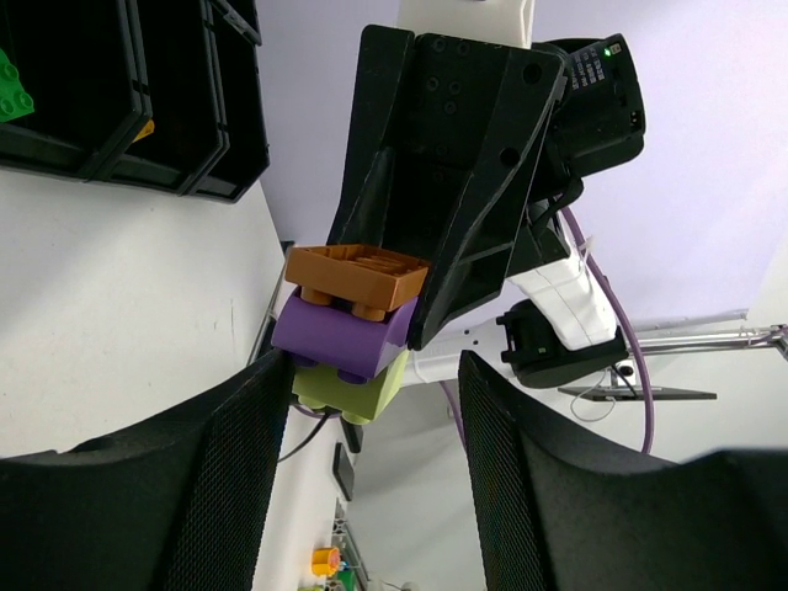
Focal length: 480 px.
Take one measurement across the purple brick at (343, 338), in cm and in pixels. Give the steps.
Real size ≈ 4.0 cm
Opposite edges: (272, 335), (405, 341)
Apparent size = √((405 - 272)² + (341 - 335)²) = 133 px
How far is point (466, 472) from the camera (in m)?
1.498
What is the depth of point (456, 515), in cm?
167.3
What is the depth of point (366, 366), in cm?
12.6
